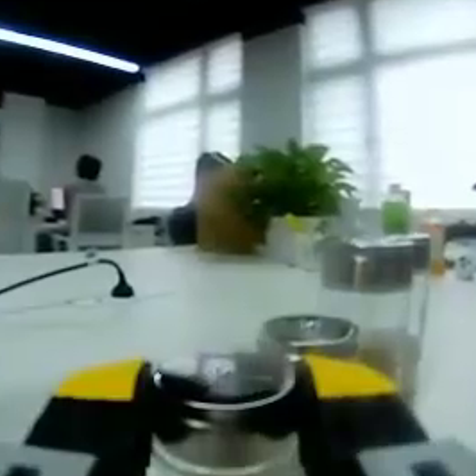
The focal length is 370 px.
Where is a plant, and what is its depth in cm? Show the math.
Location: (294, 179)
Edge pixels: (237, 188), (351, 172)
Size in pixels = sqrt((351 - 237)^2 + (188 - 172)^2) = 115 px
Real size: about 34.1 cm
Distance = focal length * real size / size in pixels = 370 * 34.1 / 115 = 109.7 cm
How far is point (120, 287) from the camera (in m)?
0.549
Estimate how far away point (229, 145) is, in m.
3.496
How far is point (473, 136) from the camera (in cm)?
205.4
